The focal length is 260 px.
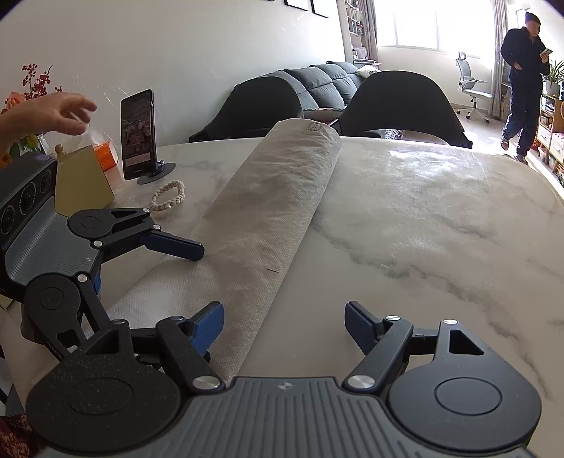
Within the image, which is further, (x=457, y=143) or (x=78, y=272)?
(x=457, y=143)

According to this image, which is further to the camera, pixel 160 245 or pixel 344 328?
pixel 160 245

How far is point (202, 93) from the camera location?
1.117 meters

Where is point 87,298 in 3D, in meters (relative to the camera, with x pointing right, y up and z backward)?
(-0.119, -0.033, -0.125)

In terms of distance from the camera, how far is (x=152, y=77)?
834 millimetres

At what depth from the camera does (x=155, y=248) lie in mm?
208

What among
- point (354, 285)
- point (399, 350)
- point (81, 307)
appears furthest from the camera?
point (354, 285)

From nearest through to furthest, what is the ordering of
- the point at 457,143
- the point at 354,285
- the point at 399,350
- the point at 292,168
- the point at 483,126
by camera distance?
the point at 399,350
the point at 354,285
the point at 292,168
the point at 457,143
the point at 483,126

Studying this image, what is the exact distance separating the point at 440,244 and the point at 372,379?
192 mm

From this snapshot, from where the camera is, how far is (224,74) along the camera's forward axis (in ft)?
3.960

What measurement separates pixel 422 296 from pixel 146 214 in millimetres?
241

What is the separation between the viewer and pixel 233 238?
0.227 m

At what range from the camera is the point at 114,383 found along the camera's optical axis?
0.156 feet

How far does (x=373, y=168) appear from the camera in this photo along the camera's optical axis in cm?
33.3

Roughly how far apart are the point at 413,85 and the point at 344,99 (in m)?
1.562

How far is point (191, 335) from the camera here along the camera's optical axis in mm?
98

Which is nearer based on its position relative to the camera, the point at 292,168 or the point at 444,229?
the point at 444,229

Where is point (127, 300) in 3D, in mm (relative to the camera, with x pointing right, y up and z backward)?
(-131, -48, -190)

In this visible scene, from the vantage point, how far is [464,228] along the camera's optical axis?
0.214 meters

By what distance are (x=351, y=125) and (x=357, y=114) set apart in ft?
0.177

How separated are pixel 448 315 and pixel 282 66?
2112 mm

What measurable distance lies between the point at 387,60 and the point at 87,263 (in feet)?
16.778

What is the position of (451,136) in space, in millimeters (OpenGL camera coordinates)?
(618, 398, -772)
